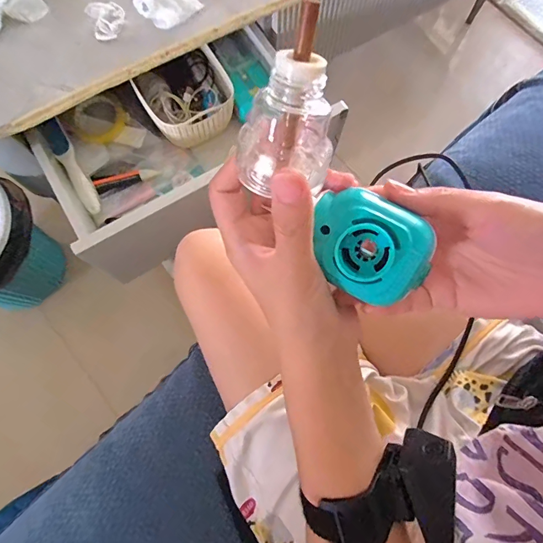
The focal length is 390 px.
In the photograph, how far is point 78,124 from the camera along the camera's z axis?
69.9cm

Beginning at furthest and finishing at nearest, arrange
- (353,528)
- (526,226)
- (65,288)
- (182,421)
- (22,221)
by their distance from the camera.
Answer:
1. (65,288)
2. (22,221)
3. (182,421)
4. (353,528)
5. (526,226)

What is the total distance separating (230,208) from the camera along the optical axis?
216 mm

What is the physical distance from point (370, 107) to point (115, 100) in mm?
726

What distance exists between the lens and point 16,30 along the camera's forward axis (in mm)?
615

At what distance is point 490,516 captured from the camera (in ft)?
0.81

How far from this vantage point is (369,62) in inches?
42.58

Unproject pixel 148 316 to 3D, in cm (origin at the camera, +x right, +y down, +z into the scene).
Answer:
(-35.1, 12.8, 109.6)

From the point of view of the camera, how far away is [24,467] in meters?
1.51

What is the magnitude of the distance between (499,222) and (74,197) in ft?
2.14

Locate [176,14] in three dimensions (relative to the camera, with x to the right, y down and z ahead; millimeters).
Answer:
(-153, -414, 621)

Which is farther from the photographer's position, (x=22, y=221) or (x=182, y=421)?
(x=22, y=221)

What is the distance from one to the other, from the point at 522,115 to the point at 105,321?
1012 millimetres

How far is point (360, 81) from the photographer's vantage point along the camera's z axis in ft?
3.58

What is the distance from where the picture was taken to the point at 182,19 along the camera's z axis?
62.8cm

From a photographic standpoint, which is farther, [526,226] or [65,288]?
[65,288]

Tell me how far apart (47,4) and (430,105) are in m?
0.99

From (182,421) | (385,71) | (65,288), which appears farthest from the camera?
(385,71)

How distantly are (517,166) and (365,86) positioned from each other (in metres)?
0.71

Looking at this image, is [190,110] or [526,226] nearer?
[526,226]

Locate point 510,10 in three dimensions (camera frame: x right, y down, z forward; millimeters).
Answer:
(702, -767, 1130)

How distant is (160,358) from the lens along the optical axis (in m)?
1.11

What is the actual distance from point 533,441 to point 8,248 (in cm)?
79.7
